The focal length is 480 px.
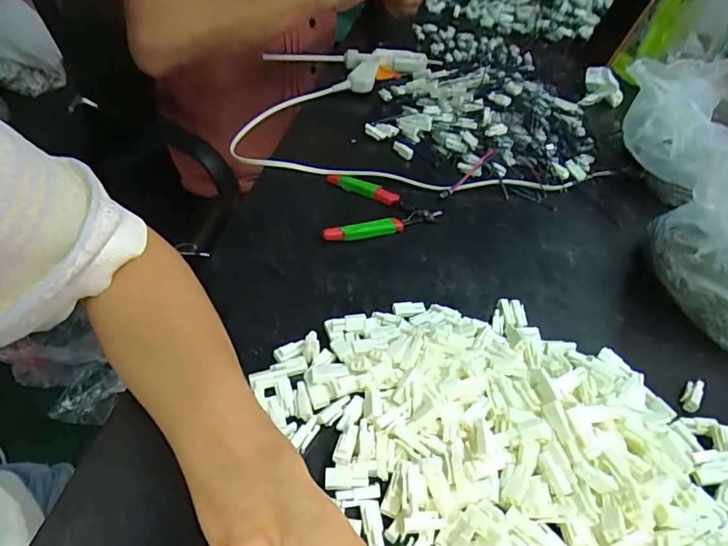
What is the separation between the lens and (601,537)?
26.4 cm

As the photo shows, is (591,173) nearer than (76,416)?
Yes

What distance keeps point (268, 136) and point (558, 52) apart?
613 millimetres

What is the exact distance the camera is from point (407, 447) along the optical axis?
29.1cm

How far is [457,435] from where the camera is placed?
11.89 inches

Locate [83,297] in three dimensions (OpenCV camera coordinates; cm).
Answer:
(-18.2, 1.6, 31.3)

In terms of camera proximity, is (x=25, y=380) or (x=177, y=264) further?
(x=25, y=380)

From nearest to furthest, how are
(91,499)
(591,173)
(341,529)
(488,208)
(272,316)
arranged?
1. (341,529)
2. (91,499)
3. (272,316)
4. (488,208)
5. (591,173)

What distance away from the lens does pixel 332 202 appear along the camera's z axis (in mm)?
480

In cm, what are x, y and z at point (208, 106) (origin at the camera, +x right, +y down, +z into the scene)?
(-28.5, -30.6, 88.8)

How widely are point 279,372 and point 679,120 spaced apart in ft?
1.43

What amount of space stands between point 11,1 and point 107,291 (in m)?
2.59

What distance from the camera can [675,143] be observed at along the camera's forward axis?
1.500 feet

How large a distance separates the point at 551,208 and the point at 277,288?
30.8cm

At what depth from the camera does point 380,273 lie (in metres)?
0.42

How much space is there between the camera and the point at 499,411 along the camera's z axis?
12.22 inches

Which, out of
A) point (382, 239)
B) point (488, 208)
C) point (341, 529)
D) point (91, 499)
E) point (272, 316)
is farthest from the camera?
point (488, 208)

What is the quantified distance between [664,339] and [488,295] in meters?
0.15

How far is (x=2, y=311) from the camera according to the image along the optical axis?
264 mm

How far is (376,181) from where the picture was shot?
1.642 ft

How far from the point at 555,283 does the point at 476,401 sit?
17.2 centimetres

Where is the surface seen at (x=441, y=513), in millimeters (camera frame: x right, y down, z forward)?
(42, 131, 263)

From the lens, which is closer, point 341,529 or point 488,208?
point 341,529
